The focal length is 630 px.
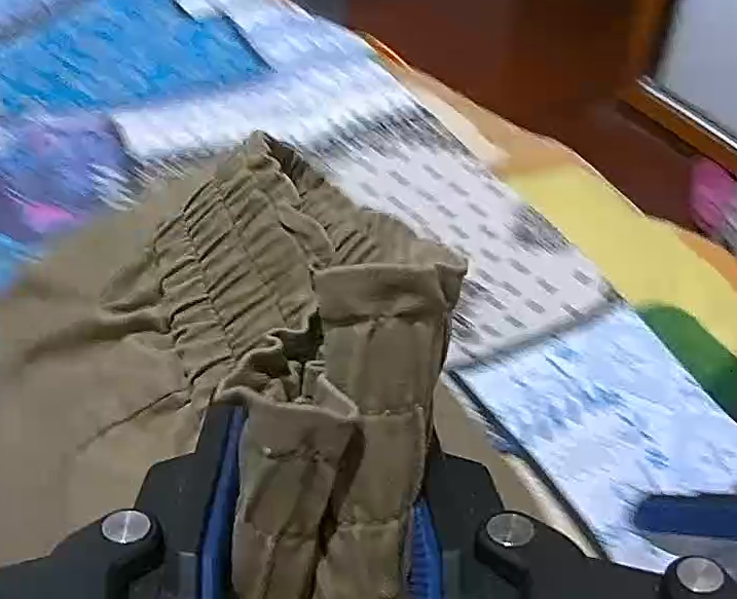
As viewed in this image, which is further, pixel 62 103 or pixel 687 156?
pixel 687 156

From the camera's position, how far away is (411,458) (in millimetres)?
92

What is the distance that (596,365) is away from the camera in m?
0.315

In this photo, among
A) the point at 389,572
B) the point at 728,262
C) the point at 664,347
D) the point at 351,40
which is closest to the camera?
the point at 389,572

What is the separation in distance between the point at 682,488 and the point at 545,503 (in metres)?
0.078

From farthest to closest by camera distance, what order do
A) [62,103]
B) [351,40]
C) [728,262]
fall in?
1. [351,40]
2. [62,103]
3. [728,262]

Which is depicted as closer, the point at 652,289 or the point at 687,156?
the point at 652,289

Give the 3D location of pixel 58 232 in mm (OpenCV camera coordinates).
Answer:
(-176, -36, 327)

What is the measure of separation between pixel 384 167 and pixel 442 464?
0.345 metres

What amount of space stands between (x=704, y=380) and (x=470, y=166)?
21.3 cm

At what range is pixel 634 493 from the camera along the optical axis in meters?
0.253

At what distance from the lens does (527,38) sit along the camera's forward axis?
1711 mm

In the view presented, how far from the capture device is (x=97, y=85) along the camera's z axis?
478mm

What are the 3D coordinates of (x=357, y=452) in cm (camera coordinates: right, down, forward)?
(-0.1, 2.2, 9.0)

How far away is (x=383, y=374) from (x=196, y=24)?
0.551 metres

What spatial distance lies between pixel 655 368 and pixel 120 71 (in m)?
0.477

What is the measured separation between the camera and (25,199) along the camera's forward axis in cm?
34.3

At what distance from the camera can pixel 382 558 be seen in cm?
9.0

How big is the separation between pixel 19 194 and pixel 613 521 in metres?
0.371

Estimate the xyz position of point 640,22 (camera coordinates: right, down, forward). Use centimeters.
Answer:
(63.3, -61.3, 124.2)

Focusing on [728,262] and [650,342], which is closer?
[650,342]

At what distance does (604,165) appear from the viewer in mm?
1327

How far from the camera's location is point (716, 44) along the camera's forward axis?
1153 mm
